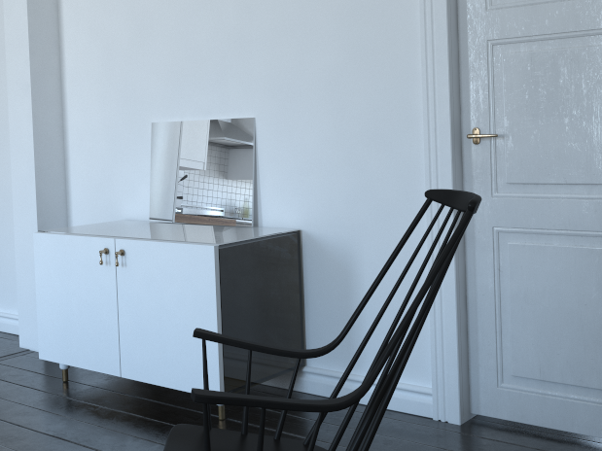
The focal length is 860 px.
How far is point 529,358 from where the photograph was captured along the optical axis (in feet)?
10.8

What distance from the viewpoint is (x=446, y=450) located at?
316 centimetres

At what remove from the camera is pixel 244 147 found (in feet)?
13.0

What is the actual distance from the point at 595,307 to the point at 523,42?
39.5 inches

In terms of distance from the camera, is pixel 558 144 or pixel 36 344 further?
pixel 36 344

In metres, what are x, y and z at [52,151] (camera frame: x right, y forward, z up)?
(-1.39, 4.77, 0.42)

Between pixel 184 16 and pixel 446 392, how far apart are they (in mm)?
2154

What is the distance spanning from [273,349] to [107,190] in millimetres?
2550

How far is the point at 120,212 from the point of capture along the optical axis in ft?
15.0

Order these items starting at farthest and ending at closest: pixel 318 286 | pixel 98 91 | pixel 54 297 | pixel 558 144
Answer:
1. pixel 98 91
2. pixel 54 297
3. pixel 318 286
4. pixel 558 144

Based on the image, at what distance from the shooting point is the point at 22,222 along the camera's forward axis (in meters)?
4.80

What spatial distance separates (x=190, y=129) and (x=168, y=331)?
1073 millimetres

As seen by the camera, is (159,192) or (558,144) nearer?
(558,144)

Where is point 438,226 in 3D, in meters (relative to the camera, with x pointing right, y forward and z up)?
(0.54, 3.36, 0.00)

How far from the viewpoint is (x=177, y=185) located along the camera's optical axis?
4241 mm

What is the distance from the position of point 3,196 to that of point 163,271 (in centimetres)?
211

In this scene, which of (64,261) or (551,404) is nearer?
(551,404)

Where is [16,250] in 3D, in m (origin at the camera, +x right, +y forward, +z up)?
(-1.60, 4.87, -0.14)

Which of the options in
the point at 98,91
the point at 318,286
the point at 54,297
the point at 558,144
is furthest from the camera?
the point at 98,91

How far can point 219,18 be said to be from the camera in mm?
3997

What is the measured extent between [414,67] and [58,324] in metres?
2.05

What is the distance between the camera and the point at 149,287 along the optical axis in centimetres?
365

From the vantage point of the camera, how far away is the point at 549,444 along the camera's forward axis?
10.4 feet
